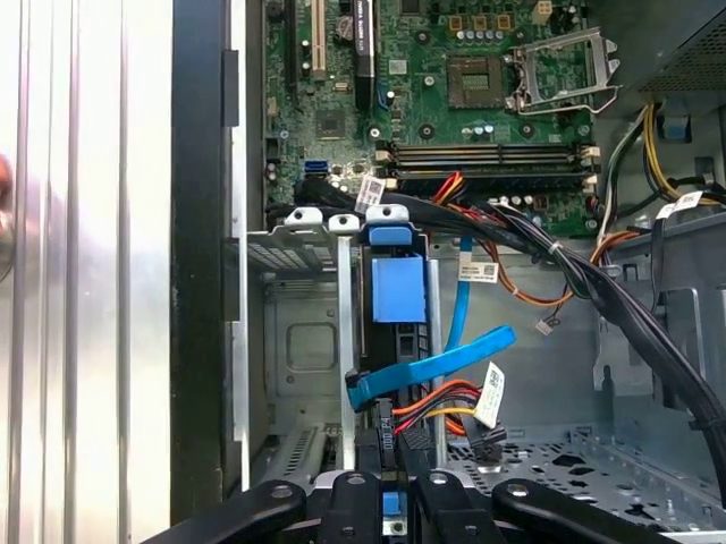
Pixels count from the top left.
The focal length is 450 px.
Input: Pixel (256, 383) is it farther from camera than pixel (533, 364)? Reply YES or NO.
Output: NO.
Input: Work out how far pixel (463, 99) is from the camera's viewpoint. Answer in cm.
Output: 33.5 centimetres.
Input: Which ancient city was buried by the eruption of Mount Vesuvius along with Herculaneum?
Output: Pompeii was buried along with Herculaneum in 79 AD.
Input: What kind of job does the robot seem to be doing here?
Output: It seems to be working on the cables or parts inside an open desktop computer, perhaps taking it apart or putting it together.
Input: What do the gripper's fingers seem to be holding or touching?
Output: Apparently a black cable connector
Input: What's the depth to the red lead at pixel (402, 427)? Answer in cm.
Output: 17.2 centimetres.
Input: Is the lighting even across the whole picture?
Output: No, the left side is very bright and washed out while the rest is more evenly lit.
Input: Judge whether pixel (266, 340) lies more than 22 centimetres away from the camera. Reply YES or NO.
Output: YES.
